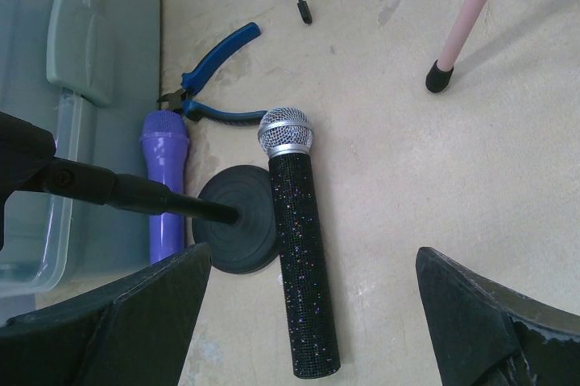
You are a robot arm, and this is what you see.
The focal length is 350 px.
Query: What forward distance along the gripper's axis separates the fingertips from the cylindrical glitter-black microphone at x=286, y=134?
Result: The cylindrical glitter-black microphone at x=286, y=134 is 6.4 in ahead.
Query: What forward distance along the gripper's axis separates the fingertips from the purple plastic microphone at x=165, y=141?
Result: The purple plastic microphone at x=165, y=141 is 7.8 in ahead.
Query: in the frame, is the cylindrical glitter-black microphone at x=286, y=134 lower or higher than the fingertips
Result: The cylindrical glitter-black microphone at x=286, y=134 is higher in the frame.
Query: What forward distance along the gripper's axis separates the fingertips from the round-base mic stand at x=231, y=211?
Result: The round-base mic stand at x=231, y=211 is 5.0 in ahead.
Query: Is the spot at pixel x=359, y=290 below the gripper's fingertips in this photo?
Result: Yes.
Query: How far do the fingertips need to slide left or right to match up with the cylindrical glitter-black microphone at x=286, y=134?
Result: Best guess: 1.2 in left.
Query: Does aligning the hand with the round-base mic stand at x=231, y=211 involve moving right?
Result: No
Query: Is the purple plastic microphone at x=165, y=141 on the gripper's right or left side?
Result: Confirmed: left.
